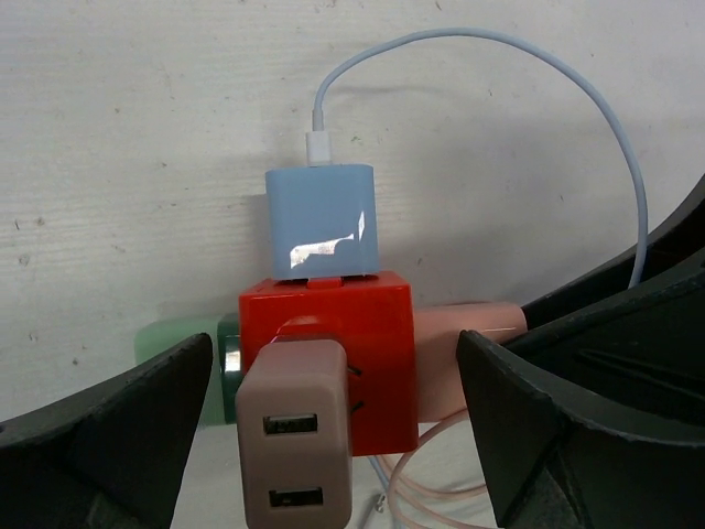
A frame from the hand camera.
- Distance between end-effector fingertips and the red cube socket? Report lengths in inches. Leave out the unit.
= 0.6
